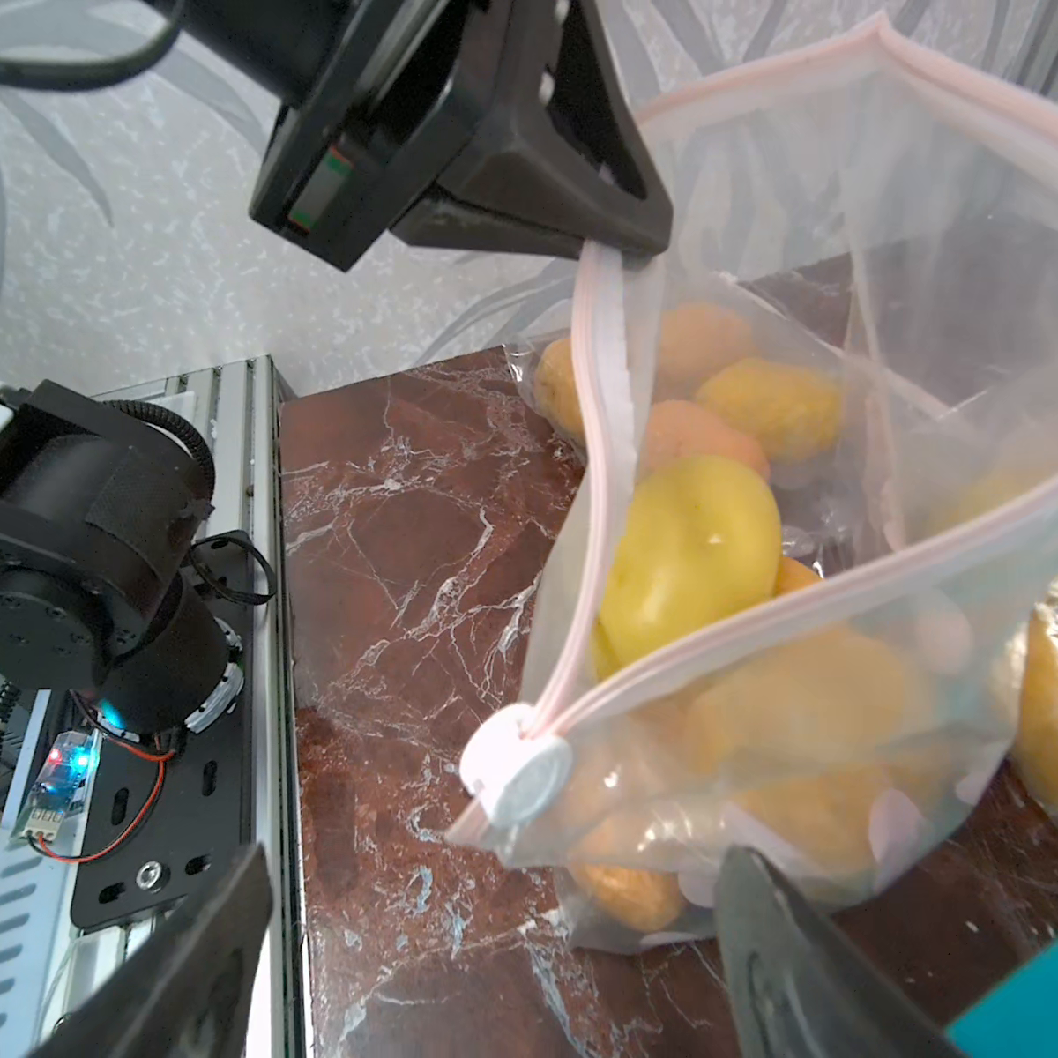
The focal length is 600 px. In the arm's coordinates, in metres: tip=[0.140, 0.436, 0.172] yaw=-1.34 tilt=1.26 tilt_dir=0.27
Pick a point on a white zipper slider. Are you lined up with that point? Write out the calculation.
White zipper slider: at (517, 770)
Going straight down, the gripper lands at: (543, 1039)
Gap right in the picture ≈ 0.002 m
Gap up in the picture ≈ 0.027 m
Picture right, in the arm's axes = (cos(yaw), sin(yaw)) = (cos(-1.34), sin(-1.34)) = (0.229, -0.973)
Picture up, in the arm's axes = (-sin(yaw), cos(yaw)) = (0.973, 0.229)
Move = gap right · picture right + gap up · picture up = 0.002 · (0.229, -0.973) + 0.027 · (0.973, 0.229) = (0.027, 0.004) m
Goal = tip + move = (0.140, 0.436) + (0.027, 0.004) = (0.167, 0.440) m
Length of the move = √(0.027² + 0.004²) = 0.027 m
Lined up (within 0.02 m)? 0.027 ≥ 0.02, so no
